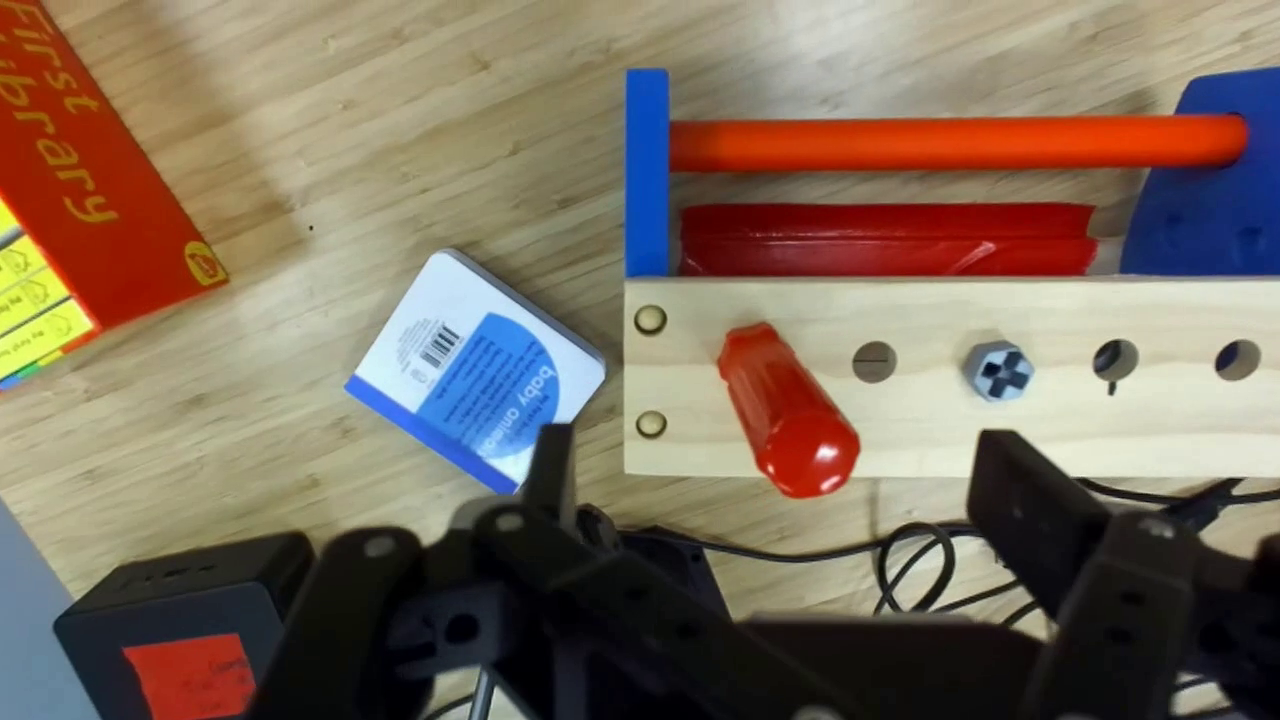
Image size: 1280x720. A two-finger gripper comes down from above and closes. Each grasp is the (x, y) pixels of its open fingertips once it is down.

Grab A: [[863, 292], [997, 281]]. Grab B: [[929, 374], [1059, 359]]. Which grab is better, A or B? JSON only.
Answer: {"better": "B", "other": "misses"}

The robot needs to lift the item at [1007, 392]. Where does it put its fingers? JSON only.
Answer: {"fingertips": [[954, 421], [1032, 315]]}

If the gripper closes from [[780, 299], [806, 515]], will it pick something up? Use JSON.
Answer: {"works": true}

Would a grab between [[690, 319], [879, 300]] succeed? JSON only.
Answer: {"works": false, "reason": "misses"}

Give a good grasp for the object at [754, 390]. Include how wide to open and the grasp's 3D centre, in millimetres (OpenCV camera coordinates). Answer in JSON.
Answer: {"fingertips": [[707, 447], [860, 364]], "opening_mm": 46, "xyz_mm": [38, 12, 195]}

